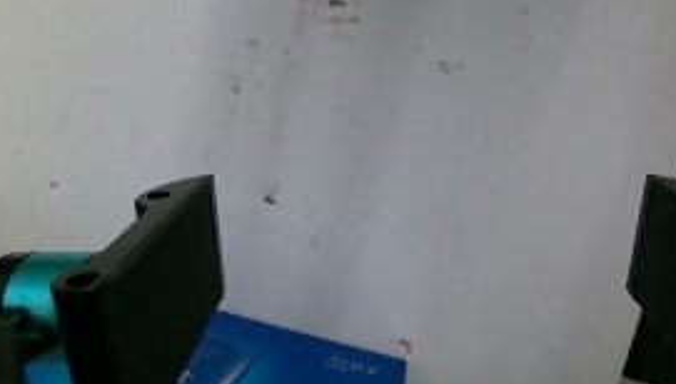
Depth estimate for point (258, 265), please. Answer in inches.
14.8 inches from the camera.
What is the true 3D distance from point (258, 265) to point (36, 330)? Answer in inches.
They're about 11.8 inches apart.
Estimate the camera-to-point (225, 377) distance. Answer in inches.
12.2 inches, roughly.
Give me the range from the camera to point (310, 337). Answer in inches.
I'd say 14.6 inches.
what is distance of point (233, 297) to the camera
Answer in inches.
It's 15.0 inches away.
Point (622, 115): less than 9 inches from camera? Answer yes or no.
No.
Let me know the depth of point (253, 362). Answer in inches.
Around 13.0 inches.
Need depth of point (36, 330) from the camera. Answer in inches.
Approximately 3.1 inches.
